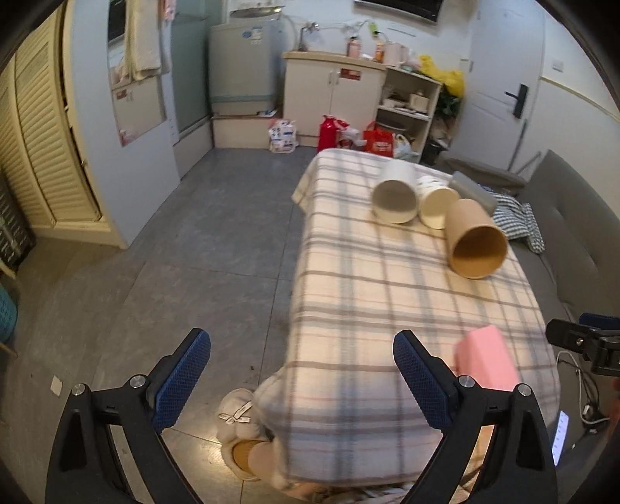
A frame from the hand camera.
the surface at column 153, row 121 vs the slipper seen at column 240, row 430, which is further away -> the surface at column 153, row 121
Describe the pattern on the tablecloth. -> It has a plaid pattern of crossing grey, blue and brownish stripes on a pale background.
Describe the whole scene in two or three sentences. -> A table covered with a cloth stands in a room with a grey tiled floor, with several cylindrical containers and a pink object on it. A grey sofa runs along the right side, and a white cabinet, shelves and a door are at the back. Dark gripper fingers with blue pads reach in from the bottom of the view.
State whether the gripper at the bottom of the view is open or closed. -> Open
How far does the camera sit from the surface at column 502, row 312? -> 0.23 m
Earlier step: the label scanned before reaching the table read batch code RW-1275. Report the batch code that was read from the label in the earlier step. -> The batch code was RW-1275.
